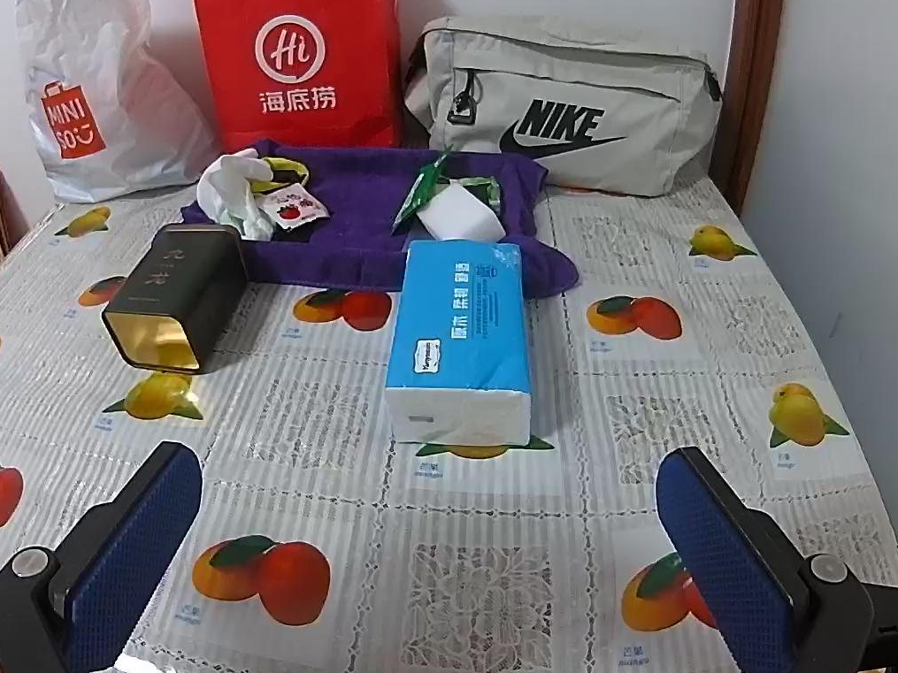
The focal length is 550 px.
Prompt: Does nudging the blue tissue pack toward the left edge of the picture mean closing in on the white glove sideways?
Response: yes

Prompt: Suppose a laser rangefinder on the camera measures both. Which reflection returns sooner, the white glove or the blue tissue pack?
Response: the blue tissue pack

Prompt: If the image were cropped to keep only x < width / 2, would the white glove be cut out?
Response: no

